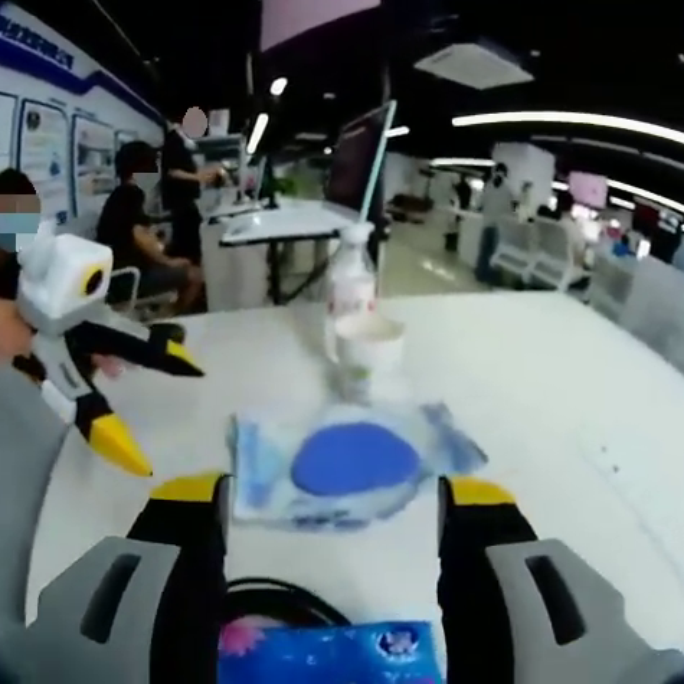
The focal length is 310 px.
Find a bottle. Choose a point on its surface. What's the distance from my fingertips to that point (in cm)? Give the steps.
Where the fingertips would meet: pixel (353, 468), depth ≈ 12.8 cm
Bottle: pixel (350, 274), depth ≈ 34.0 cm
Forward = object depth - fingertip depth = 34.0 - 12.8 = 21.2 cm
Right of the fingertips ≈ 1.4 cm
Down from the fingertips ≈ -13.4 cm
Distance = √(forward² + right² + down²) = √(21.2² + 1.4² + (-13.4)²) = 25.1 cm
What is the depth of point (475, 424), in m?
0.299
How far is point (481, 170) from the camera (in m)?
4.028
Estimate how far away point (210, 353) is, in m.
0.410
